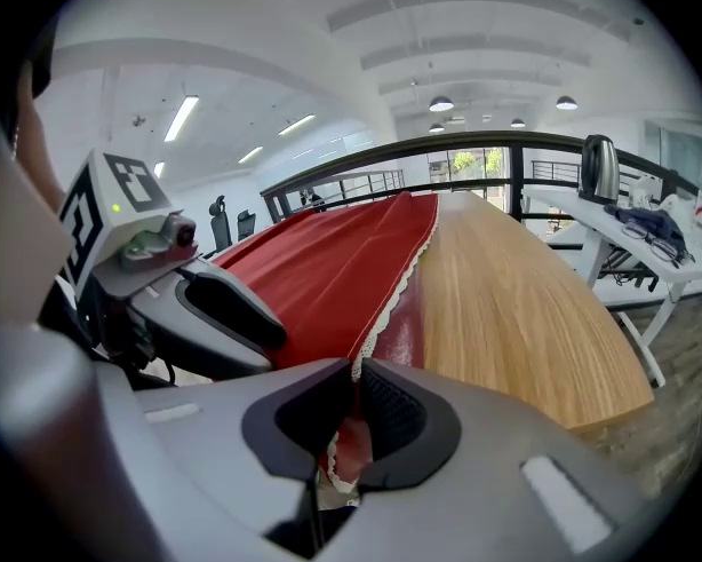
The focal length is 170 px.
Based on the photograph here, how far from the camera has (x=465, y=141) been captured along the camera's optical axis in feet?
1.821

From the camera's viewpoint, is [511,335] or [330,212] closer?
[511,335]

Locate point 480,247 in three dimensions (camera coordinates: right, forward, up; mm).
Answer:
(190, 215, 48)

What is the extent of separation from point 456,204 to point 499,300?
0.453 meters

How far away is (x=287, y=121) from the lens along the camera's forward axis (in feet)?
13.704

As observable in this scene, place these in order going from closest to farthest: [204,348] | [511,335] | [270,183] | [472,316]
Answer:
[204,348], [511,335], [472,316], [270,183]

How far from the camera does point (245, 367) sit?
9.1cm

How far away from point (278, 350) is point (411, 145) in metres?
0.933

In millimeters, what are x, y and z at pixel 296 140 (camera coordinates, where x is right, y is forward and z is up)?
(-1904, 4833, 4833)

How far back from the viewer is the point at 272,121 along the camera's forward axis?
161.26 inches

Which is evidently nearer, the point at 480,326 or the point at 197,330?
the point at 197,330

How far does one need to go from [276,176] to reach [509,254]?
25.979ft

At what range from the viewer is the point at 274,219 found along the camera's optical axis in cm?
126.2

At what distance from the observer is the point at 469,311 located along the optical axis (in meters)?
0.135

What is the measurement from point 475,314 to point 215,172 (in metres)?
7.811

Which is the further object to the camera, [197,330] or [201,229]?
[201,229]

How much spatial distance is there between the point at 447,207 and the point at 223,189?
25.049 ft

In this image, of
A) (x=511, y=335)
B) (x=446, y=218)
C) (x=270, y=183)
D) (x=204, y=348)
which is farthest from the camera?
(x=270, y=183)

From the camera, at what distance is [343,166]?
0.838m

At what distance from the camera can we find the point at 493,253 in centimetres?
19.5

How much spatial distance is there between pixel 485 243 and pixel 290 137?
703.4 centimetres

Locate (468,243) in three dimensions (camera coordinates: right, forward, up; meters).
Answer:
(0.183, 0.236, 0.058)

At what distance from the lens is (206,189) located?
4.609 m
